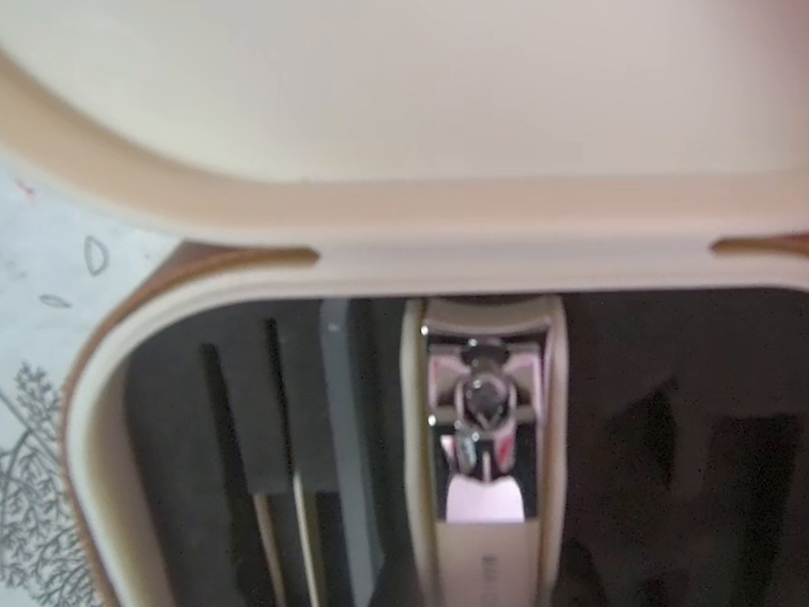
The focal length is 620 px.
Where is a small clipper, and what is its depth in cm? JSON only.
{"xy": [485, 361], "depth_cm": 7.0}
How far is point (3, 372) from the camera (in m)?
0.093
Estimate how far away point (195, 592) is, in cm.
9.1
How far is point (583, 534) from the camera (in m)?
0.091
